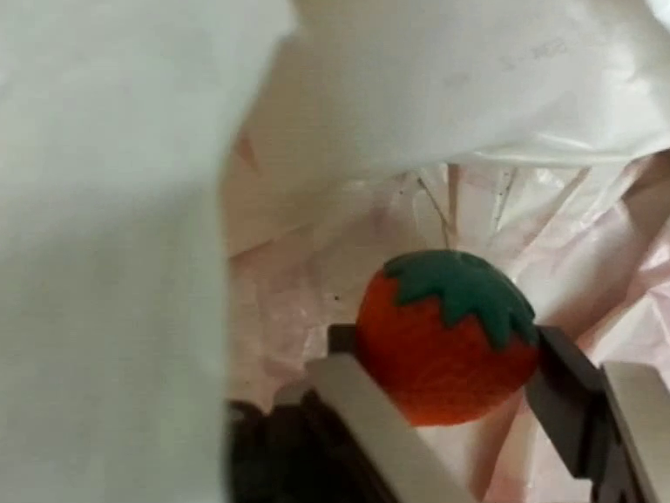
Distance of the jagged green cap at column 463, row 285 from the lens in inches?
5.9
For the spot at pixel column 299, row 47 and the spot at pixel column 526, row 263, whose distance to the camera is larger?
spot at pixel column 526, row 263
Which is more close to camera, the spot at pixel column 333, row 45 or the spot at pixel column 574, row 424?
spot at pixel column 574, row 424
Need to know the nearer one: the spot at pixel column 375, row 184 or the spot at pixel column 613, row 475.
spot at pixel column 613, row 475
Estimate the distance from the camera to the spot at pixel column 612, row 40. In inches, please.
6.9
